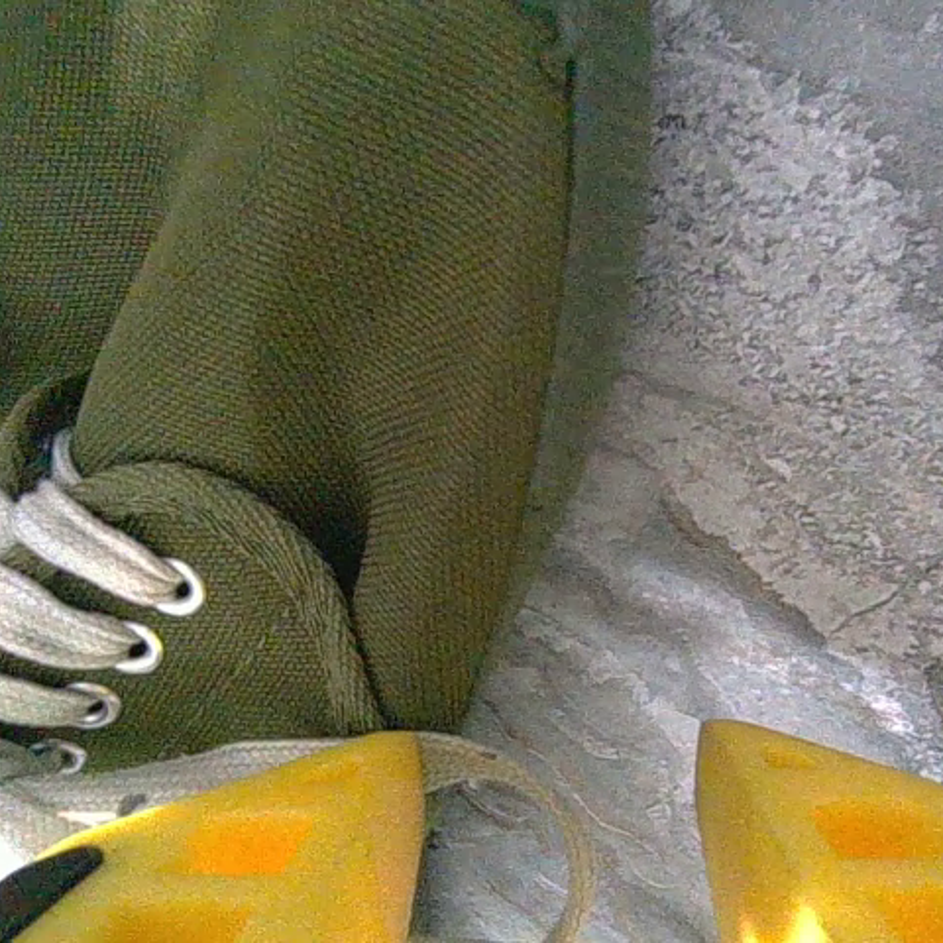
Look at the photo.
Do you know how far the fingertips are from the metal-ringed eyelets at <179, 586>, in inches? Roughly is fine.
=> 2 in
